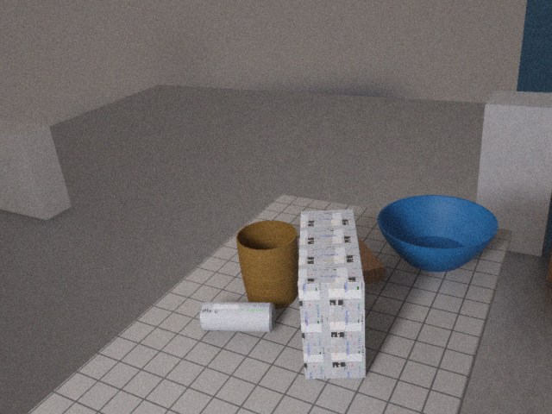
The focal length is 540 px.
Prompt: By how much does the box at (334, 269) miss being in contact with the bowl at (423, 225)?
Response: 9.9 centimeters

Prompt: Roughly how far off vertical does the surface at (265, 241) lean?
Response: 1°

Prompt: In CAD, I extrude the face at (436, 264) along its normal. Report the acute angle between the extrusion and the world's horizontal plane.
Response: 35°

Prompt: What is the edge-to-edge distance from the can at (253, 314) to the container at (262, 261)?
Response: 2.5 centimeters

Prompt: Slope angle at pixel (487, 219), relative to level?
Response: 69°

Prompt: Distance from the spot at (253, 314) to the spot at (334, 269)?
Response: 21.6 centimeters

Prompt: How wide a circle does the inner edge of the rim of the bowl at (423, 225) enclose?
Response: 23.4 centimeters

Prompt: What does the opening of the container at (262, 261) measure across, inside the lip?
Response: 11.1 centimeters

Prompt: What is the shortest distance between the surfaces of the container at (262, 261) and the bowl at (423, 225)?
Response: 18.9 centimeters

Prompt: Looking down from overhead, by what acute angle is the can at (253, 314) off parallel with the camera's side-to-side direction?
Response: 8°

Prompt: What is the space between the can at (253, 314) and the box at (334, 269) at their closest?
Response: 5.6 centimeters

